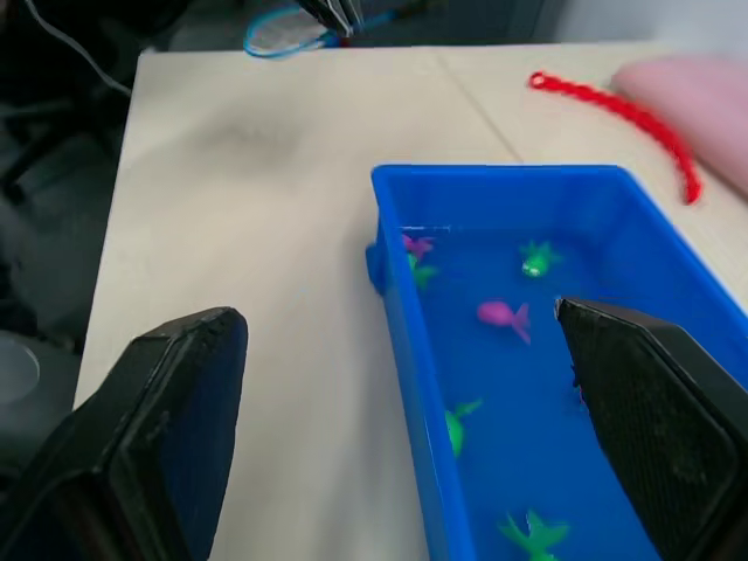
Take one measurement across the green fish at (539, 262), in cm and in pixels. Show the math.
Real span: about 2.6 cm
Edge pixels: (527, 247), (547, 271)
Span in pixels = sqrt((547 - 527)^2 + (271 - 247)^2) = 31 px
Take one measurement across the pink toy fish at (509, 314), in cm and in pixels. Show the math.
Real span: about 3.5 cm
Edge pixels: (485, 302), (529, 324)
Span in pixels = sqrt((529 - 485)^2 + (324 - 302)^2) = 49 px
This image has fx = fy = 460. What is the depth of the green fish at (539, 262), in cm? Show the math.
Distance = focal length * real span / span in pixels = 460 * 2.6 / 31 = 38.6 cm
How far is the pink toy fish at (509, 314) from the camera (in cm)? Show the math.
Distance = focal length * real span / span in pixels = 460 * 3.5 / 49 = 32.9 cm
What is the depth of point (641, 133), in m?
0.549
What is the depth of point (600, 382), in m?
0.083
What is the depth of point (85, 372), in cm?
29.3
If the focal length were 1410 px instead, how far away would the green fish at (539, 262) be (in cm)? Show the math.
Distance = focal length * real span / span in pixels = 1410 * 2.6 / 31 = 118.3 cm
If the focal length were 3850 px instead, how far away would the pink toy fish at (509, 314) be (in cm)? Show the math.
Distance = focal length * real span / span in pixels = 3850 * 3.5 / 49 = 275.0 cm
